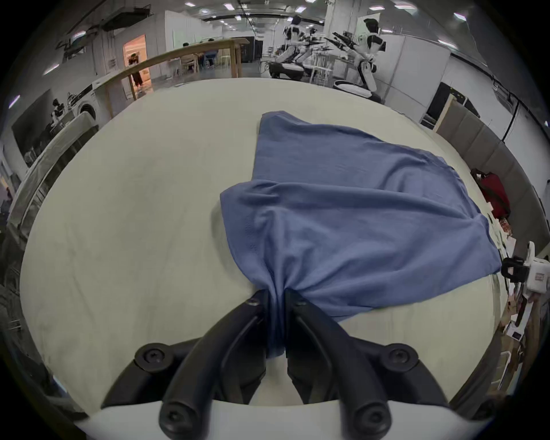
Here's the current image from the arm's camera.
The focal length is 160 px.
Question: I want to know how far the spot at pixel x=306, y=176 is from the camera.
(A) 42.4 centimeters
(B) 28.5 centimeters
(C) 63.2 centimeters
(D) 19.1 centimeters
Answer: (D) 19.1 centimeters

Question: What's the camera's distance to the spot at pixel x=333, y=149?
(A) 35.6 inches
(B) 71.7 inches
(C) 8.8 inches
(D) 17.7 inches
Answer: (C) 8.8 inches

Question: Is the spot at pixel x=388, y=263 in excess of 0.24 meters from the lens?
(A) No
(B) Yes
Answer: (A) No

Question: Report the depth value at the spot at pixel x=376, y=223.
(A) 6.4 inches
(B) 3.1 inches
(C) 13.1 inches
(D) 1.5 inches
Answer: (A) 6.4 inches

